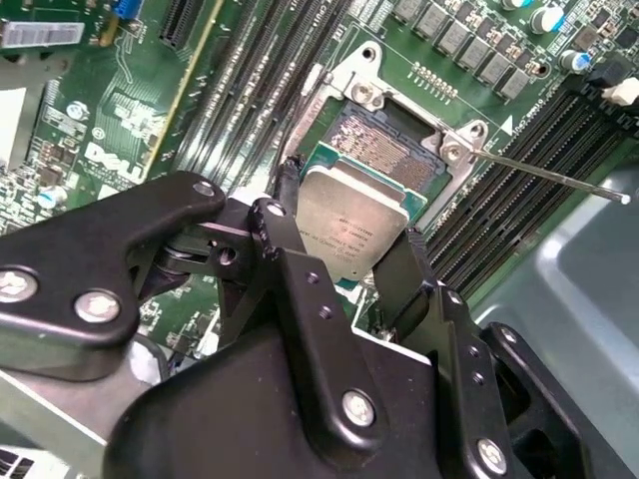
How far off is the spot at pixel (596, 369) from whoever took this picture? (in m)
Approximately 0.140 m.

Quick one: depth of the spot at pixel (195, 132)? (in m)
Approximately 0.166 m.

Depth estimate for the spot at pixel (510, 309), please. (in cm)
Approximately 19.0 cm.

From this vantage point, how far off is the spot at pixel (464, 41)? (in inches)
Approximately 5.9 in.

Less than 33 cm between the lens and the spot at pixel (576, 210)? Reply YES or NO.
YES.

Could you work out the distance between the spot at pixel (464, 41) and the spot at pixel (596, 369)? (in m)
Approximately 0.130 m.

